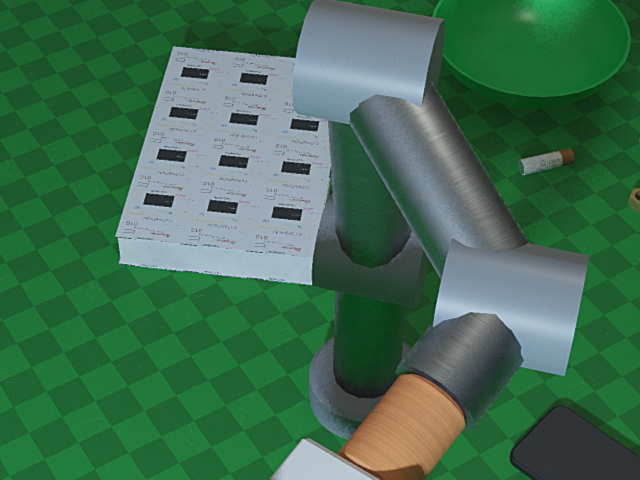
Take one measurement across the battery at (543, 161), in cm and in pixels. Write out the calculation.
Actual size ≈ 5.2 cm
Edges: (519, 167), (573, 155)
Apparent size = √((573 − 519)² + (167 − 155)²) = 55 px
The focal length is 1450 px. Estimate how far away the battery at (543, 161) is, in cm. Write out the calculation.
Distance = focal length × actual size / apparent size = 1450 × 5.2 / 55 = 137.1 cm
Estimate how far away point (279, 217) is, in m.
1.227
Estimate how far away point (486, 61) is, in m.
1.413
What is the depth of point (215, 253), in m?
1.212
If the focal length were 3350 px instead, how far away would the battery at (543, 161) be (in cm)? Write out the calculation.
Distance = focal length × actual size / apparent size = 3350 × 5.2 / 55 = 316.7 cm
